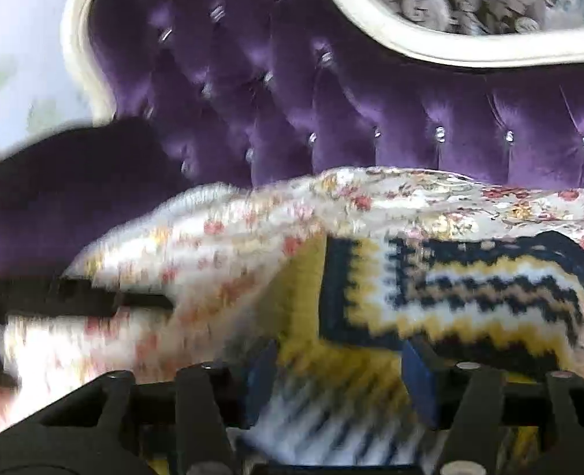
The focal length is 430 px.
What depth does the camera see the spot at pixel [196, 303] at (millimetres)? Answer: 364
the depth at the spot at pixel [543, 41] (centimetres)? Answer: 38.7
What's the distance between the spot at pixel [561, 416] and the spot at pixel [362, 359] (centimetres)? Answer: 15.4
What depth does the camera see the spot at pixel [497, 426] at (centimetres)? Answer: 6.3
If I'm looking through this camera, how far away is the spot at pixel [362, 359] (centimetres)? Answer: 21.2
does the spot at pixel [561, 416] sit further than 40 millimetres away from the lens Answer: Yep.
